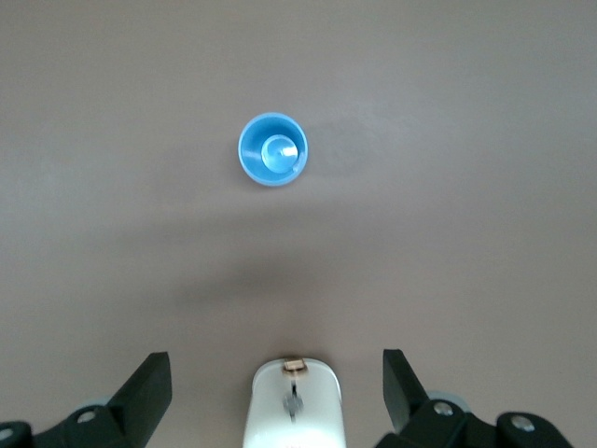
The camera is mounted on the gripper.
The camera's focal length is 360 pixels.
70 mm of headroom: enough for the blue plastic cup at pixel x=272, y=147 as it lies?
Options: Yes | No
No

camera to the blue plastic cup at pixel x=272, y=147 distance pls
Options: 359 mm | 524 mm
524 mm

